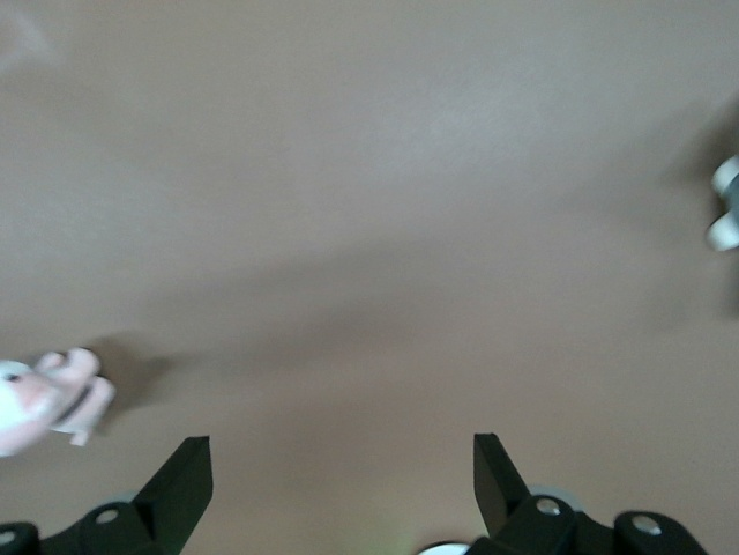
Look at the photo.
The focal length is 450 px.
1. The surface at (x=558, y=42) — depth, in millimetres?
548
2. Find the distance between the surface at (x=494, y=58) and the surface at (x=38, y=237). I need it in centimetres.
68.5
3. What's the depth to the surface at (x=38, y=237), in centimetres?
64.9
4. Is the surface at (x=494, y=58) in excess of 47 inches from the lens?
No.
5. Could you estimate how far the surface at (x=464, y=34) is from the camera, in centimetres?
55.4
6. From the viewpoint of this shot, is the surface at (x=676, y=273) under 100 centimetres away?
Yes.
